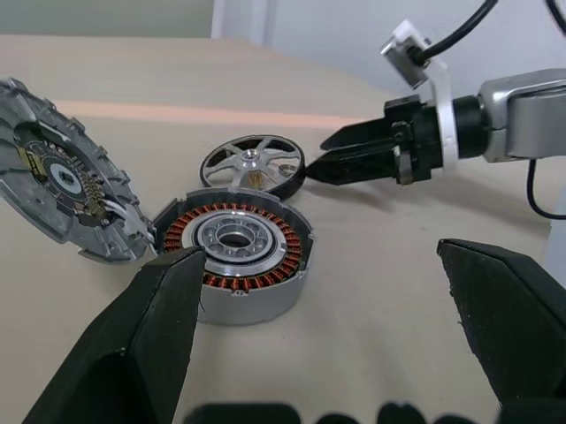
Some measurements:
Input: Guess how far the spot at [45, 119] is from the lens. Measure in cm.
Output: The spot at [45, 119] sits about 13.1 centimetres away.
Input: I'd like to know how much farther the spot at [315, 289] is than the spot at [113, 226] from where the camera is. Measure in cm.
Output: Approximately 5.3 centimetres.
Input: depth of the spot at [105, 218]
Measure in cm.
Output: Estimated at 13.4 centimetres.
Input: Taking depth into account, what's the distance between the spot at [150, 292] and the spot at [315, 289]? Measure in cm.
Output: Close to 12.6 centimetres.
Input: Estimate, in the real 3D scene, the distance from the spot at [45, 119] to the spot at [554, 108]. Measure in cm.
Output: Approximately 26.7 centimetres.
Input: Find the distance between the spot at [256, 351] and the camera. Measure in cm.
Output: About 14.9 centimetres from the camera.
Input: distance camera the spot at [554, 108]
Measure in cm.
Output: Looks like 20.7 centimetres.
Input: From this vantage point, how far off is the spot at [150, 292]? Measure in cm.
Output: The depth is 6.9 centimetres.
